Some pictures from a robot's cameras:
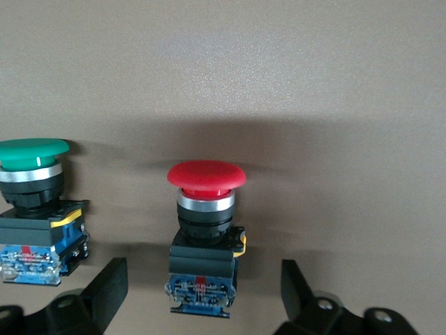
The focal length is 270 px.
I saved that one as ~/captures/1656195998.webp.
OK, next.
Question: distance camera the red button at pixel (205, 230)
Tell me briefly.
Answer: Maybe 133 mm.

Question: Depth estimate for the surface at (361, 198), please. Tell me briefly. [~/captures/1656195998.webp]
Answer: 150 mm from the camera.

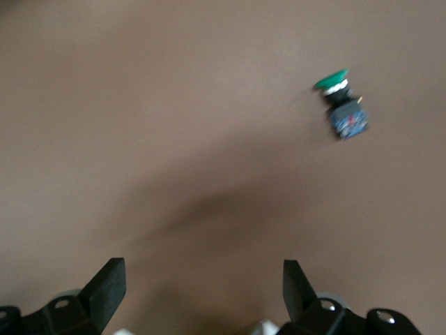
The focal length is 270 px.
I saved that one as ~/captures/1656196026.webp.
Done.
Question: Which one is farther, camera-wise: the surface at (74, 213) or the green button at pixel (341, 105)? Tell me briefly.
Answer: The surface at (74, 213) sits farther back.

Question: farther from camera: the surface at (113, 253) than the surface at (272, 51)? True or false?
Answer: True

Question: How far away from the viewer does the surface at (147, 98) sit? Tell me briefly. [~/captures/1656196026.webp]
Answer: I'd say 375 mm.

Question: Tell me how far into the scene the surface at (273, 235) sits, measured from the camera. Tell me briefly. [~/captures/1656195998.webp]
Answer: The camera is 160 mm from the surface at (273, 235).

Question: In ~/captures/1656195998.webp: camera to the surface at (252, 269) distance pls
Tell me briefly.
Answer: It's about 165 mm away.

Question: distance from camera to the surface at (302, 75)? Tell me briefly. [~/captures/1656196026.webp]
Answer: The depth is 350 mm.

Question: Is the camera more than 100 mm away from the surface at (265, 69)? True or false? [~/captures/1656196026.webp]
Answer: True

